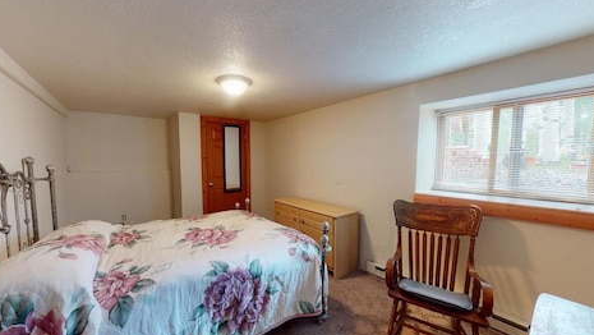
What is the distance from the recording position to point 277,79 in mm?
2246

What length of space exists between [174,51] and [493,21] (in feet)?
6.24

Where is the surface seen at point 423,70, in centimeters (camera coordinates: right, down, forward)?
(104, -81, 222)

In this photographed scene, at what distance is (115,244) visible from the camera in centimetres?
176

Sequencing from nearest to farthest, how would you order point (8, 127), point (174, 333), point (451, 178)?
point (174, 333) → point (8, 127) → point (451, 178)

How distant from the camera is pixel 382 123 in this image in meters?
2.79

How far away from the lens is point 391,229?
8.91ft

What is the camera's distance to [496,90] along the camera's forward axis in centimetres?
207

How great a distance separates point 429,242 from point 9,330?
259cm

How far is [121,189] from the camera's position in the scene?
353cm

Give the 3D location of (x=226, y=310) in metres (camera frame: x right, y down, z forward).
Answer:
(-0.45, 0.89, 1.46)

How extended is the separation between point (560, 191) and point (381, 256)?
5.02 feet

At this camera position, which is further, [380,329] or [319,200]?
[319,200]

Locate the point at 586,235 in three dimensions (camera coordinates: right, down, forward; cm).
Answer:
(184, 45, 176)

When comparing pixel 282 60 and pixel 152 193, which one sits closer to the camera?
pixel 282 60

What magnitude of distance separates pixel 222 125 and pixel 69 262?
10.4ft

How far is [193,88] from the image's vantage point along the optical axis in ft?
7.89

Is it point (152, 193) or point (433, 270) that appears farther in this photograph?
point (152, 193)

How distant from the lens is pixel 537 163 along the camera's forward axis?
6.95 ft

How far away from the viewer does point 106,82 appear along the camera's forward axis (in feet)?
6.94

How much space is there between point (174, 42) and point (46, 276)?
1396 millimetres

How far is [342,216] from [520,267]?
1.43m

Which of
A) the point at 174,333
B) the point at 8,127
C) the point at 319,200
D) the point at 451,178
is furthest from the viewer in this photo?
the point at 319,200
